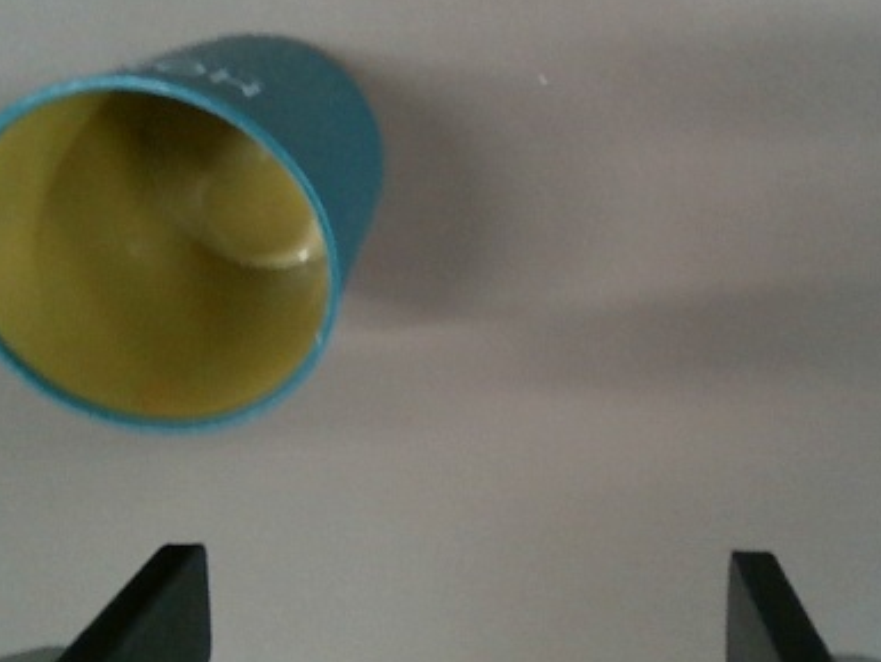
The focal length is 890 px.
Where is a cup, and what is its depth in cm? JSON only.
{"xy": [145, 232], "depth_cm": 26.4}
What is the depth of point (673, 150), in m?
0.276
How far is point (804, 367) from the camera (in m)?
0.304
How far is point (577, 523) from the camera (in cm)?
32.6
